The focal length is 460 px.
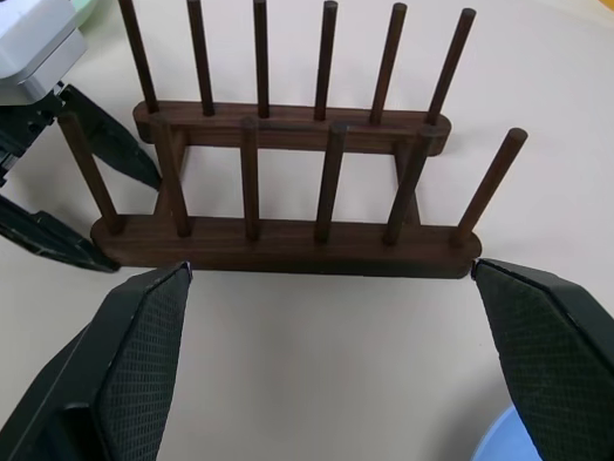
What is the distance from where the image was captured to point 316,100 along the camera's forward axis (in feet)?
0.94

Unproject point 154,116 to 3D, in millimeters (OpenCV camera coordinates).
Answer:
(-97, -72, 291)

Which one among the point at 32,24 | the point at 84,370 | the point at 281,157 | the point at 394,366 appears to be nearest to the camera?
the point at 84,370

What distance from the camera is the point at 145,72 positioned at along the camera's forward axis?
270mm

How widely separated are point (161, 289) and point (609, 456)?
7.4cm

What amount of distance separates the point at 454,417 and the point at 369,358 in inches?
1.76

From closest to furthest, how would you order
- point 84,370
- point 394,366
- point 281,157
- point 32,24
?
point 84,370 → point 32,24 → point 394,366 → point 281,157

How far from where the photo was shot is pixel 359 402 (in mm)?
211

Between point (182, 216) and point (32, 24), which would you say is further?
point (182, 216)

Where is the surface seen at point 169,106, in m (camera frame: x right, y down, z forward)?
(-0.090, -0.081, 0.299)

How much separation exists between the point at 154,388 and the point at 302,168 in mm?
227

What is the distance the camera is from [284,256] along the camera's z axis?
23.6 cm

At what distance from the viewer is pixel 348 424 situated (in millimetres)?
205

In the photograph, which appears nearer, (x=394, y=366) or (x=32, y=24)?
(x=32, y=24)

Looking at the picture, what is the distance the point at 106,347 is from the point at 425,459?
0.17m

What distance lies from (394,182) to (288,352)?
0.13 metres

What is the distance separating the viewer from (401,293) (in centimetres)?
24.5

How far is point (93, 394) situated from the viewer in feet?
0.19

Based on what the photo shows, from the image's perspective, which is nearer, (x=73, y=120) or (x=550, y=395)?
(x=550, y=395)

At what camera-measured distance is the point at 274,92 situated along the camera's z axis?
0.32 m

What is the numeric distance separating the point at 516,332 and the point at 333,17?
20.0 cm

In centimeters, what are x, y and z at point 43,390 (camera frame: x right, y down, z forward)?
(-3.6, 2.2, 6.0)

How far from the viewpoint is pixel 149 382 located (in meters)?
0.07
